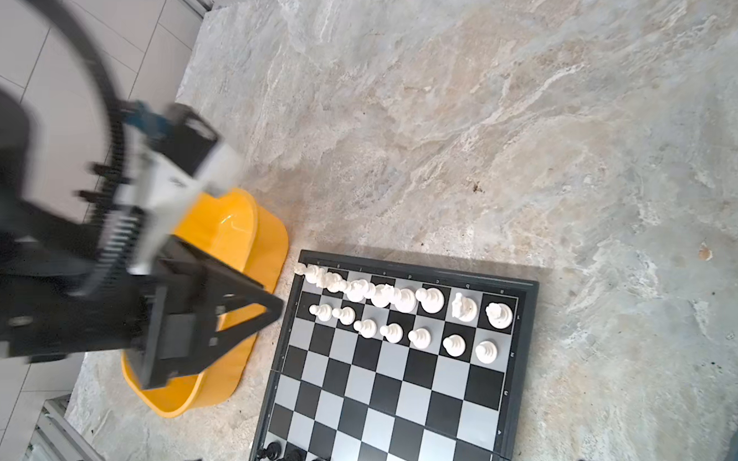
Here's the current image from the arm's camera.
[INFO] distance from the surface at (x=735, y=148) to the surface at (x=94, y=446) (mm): 815
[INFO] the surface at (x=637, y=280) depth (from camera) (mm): 264
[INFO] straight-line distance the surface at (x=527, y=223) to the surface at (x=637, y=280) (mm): 91
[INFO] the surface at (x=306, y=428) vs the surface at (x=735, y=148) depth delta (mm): 86
